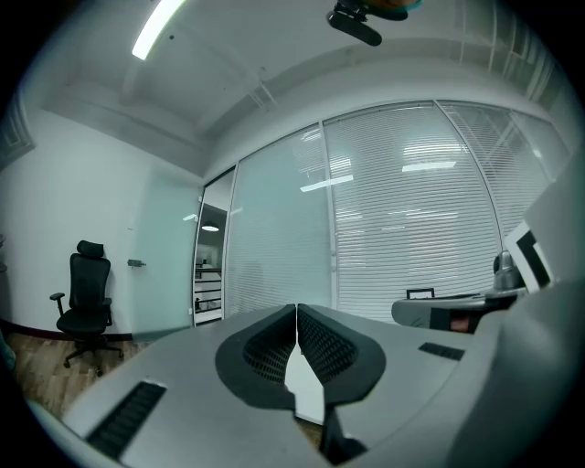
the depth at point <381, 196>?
75.6 cm
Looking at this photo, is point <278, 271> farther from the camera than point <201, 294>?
no
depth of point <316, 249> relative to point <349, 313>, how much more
18.1 cm
